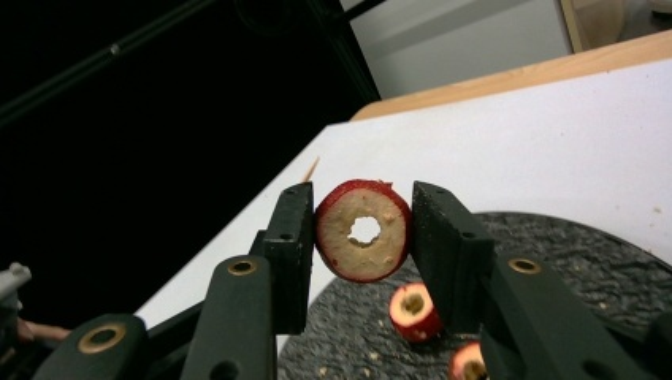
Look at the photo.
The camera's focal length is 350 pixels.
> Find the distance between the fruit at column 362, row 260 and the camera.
About 3.4in from the camera.
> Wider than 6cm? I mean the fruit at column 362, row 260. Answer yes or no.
No
